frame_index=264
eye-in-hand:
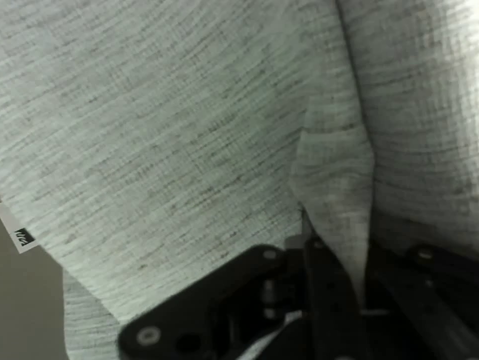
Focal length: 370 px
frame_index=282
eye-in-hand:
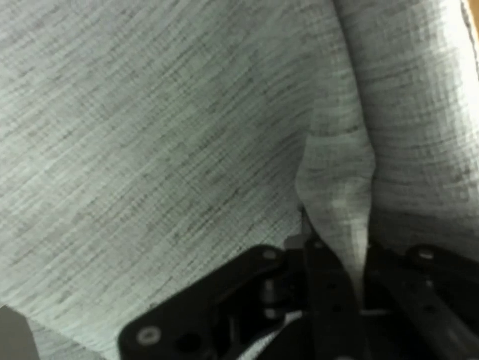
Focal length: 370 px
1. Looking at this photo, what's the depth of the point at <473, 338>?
3 inches.
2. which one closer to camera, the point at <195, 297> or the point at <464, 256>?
The point at <195, 297>.
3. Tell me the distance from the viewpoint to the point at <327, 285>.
4 inches.
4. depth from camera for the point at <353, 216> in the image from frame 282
5 inches.
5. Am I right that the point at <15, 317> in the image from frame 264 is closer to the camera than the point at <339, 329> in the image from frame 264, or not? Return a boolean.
False
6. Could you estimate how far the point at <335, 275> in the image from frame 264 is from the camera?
4 inches.
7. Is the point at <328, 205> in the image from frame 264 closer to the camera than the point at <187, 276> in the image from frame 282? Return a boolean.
True
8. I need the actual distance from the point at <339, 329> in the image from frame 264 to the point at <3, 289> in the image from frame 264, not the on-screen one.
67 inches.
